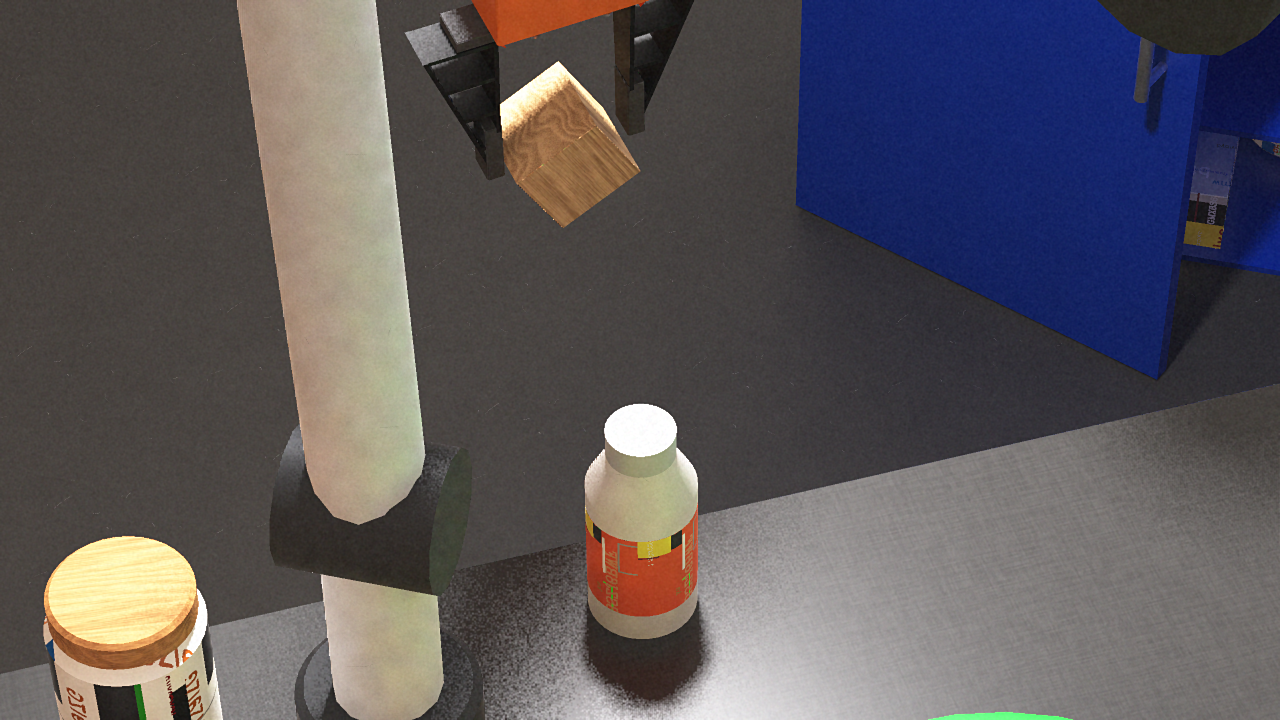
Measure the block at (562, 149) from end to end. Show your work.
True size ≈ 6.2 cm
Opposite edges: (519, 91), (600, 200)
Apparent size = √((600 - 519)² + (200 - 91)²) = 136 px
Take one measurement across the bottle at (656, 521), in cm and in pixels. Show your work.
True size ≈ 4.7 cm
Opposite edges: (585, 521), (697, 521)
Apparent size = 697 - 585 = 112 px
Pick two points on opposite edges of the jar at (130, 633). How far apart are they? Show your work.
True size ≈ 6.3 cm
Opposite edges: (46, 646), (208, 622)
Apparent size = √((208 - 46)² + (646 - 622)²) = 164 px
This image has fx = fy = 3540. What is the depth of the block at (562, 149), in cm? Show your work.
Depth = focal length × true size / apparent size = 3540 × 6.2 / 136 = 161.4 cm
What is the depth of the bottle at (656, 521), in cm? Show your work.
Depth = focal length × true size / apparent size = 3540 × 4.7 / 112 = 148.6 cm
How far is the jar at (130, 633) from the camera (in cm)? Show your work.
Depth = focal length × true size / apparent size = 3540 × 6.3 / 164 = 136.0 cm
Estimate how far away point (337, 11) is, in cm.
116.6
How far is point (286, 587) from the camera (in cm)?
265.8
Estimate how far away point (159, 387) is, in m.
2.807
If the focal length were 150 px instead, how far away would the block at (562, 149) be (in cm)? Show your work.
Depth = focal length × true size / apparent size = 150 × 6.2 / 136 = 6.8 cm
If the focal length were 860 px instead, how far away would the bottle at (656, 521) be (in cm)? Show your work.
Depth = focal length × true size / apparent size = 860 × 4.7 / 112 = 36.1 cm
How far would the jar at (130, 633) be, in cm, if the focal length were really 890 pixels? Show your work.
Depth = focal length × true size / apparent size = 890 × 6.3 / 164 = 34.2 cm
